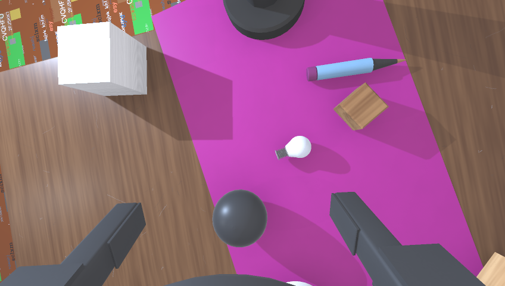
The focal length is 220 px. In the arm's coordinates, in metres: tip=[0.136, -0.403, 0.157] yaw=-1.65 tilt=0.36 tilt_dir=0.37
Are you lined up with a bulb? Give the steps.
Bulb: pixel (295, 148)
Spot straight below the gripper: (261, 173)
Gap right in the image ≈ 0.038 m
Gap up in the image ≈ 0.028 m
Image right, in the arm's axes = (cos(yaw), sin(yaw)) = (cos(-1.65), sin(-1.65)) = (-0.079, -0.997)
Image up, in the arm's axes = (-sin(yaw), cos(yaw)) = (0.997, -0.079)
Move = gap right × image right + gap up × image up = 0.038 × (-0.079, -0.997) + 0.028 × (0.997, -0.079) = (0.025, -0.040) m
Target = tip + move = (0.136, -0.403) + (0.025, -0.040) = (0.161, -0.443) m
Distance to move = √(0.025² + (-0.040)²) = 0.047 m
Lined up (within 0.02 m)? 0.047 ≥ 0.02, so no
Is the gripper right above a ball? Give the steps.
Ball: pixel (239, 218)
Spot straight below the gripper: (261, 173)
Gap right in the image ≈ -0.016 m
Gap up in the image ≈ -0.033 m
Image right, in the arm's axes = (cos(yaw), sin(yaw)) = (cos(-1.65), sin(-1.65)) = (-0.079, -0.997)
Image up, in the arm's axes = (-sin(yaw), cos(yaw)) = (0.997, -0.079)
Move = gap right × image right + gap up × image up = -0.016 × (-0.079, -0.997) + (-0.033) × (0.997, -0.079) = (-0.032, 0.019) m
Target = tip + move = (0.136, -0.403) + (-0.032, 0.019) = (0.104, -0.384) m
Distance to move = √((-0.032)² + 0.019²) = 0.037 m
Lined up (within 0.02 m)? 0.037 ≥ 0.02, so no
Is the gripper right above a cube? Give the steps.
Cube: pixel (361, 107)
Spot straight below the gripper: (261, 173)
Gap right in the image ≈ 0.100 m
Gap up in the image ≈ 0.065 m
Image right, in the arm's axes = (cos(yaw), sin(yaw)) = (cos(-1.65), sin(-1.65)) = (-0.079, -0.997)
Image up, in the arm's axes = (-sin(yaw), cos(yaw)) = (0.997, -0.079)
Move = gap right × image right + gap up × image up = 0.100 × (-0.079, -0.997) + 0.065 × (0.997, -0.079) = (0.057, -0.105) m
Target = tip + move = (0.136, -0.403) + (0.057, -0.105) = (0.193, -0.508) m
Distance to move = √(0.057² + (-0.105)²) = 0.119 m
Lined up (within 0.02 m)? 0.119 ≥ 0.02, so no
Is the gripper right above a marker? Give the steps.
Marker: pixel (348, 68)
Spot straight below the gripper: (261, 173)
Gap right in the image ≈ 0.096 m
Gap up in the image ≈ 0.108 m
Image right, in the arm's axes = (cos(yaw), sin(yaw)) = (cos(-1.65), sin(-1.65)) = (-0.079, -0.997)
Image up, in the arm's axes = (-sin(yaw), cos(yaw)) = (0.997, -0.079)
Move = gap right × image right + gap up × image up = 0.096 × (-0.079, -0.997) + 0.108 × (0.997, -0.079) = (0.100, -0.104) m
Target = tip + move = (0.136, -0.403) + (0.100, -0.104) = (0.236, -0.507) m
Distance to move = √(0.100² + (-0.104)²) = 0.144 m
Lined up (within 0.02 m)? 0.144 ≥ 0.02, so no
